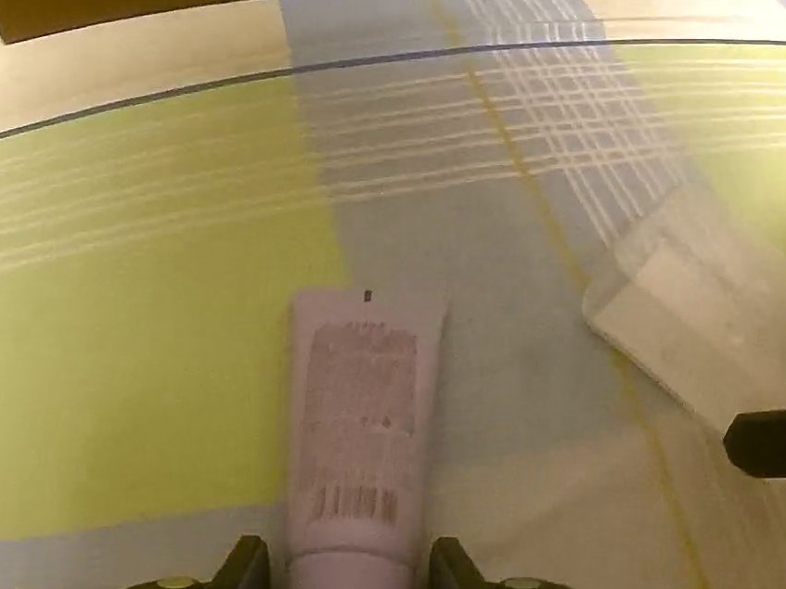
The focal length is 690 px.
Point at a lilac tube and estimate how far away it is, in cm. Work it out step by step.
Location: (363, 439)
Edges: (285, 477), (424, 492)
Apparent size = √((424 − 285)² + (492 − 477)²) = 140 px
Actual size ≈ 3.1 cm
Depth = focal length × actual size / apparent size = 690 × 3.1 / 140 = 15.3 cm
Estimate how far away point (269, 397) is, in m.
0.193
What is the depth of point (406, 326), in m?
0.188
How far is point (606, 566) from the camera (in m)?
0.169
